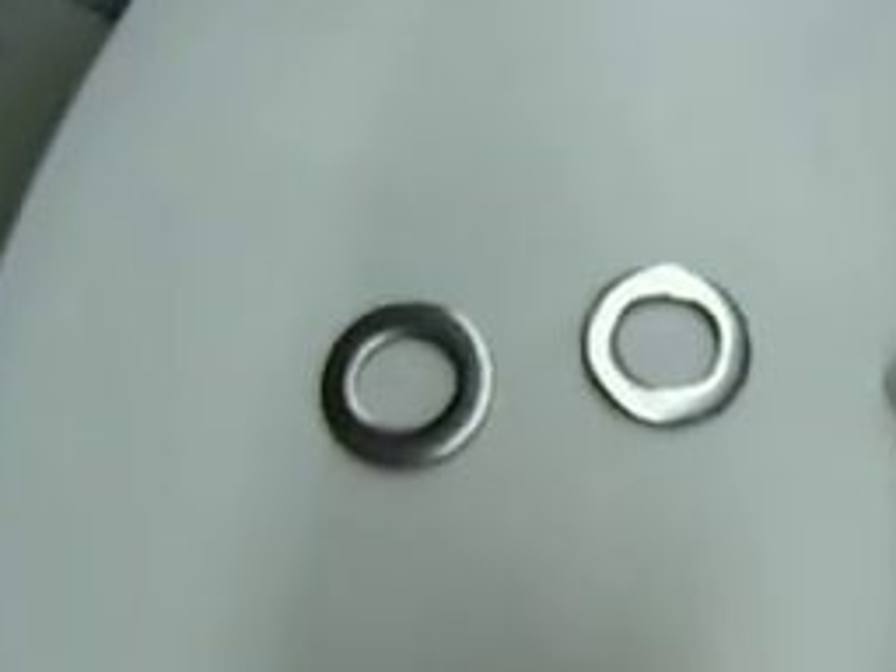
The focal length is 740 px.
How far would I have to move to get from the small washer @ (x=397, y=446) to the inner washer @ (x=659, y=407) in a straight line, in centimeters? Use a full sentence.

The estimated distance from the inner washer @ (x=659, y=407) to the small washer @ (x=397, y=446) is 5 centimeters.

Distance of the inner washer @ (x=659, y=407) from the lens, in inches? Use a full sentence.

The z-distance from the camera to the inner washer @ (x=659, y=407) is 6 inches.

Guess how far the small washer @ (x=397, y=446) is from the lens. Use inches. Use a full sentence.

Seen from the camera, the small washer @ (x=397, y=446) lies at a depth of 6 inches.

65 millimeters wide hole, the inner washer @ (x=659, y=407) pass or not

yes

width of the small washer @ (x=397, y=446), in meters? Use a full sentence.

The real width of the small washer @ (x=397, y=446) is roughly 0.04 meters.

